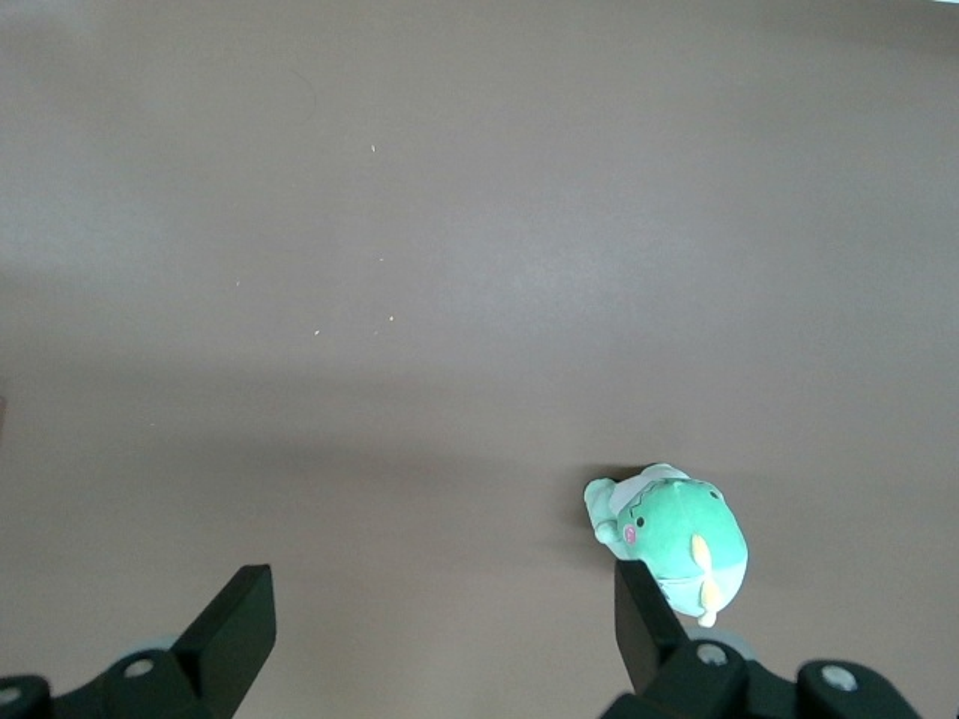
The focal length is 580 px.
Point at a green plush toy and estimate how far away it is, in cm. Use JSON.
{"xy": [664, 517], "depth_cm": 47.6}
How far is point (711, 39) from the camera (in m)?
0.604
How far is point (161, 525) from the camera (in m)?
0.637
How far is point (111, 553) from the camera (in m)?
0.639
